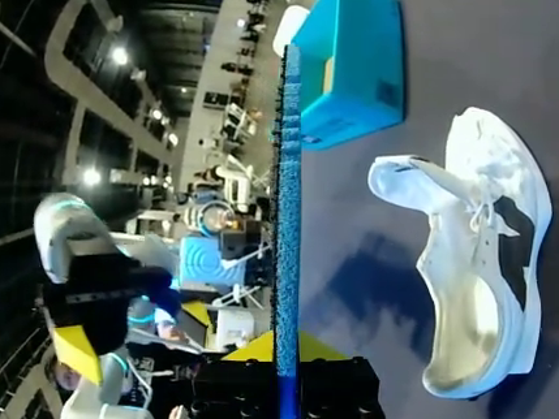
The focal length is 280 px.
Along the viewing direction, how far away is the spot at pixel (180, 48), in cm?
648.6 centimeters
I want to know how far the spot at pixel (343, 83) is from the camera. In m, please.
0.377 meters
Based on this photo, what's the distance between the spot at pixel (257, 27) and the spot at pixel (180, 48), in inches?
91.6 inches
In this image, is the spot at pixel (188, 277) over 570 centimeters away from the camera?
nope
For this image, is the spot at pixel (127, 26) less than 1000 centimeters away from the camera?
yep
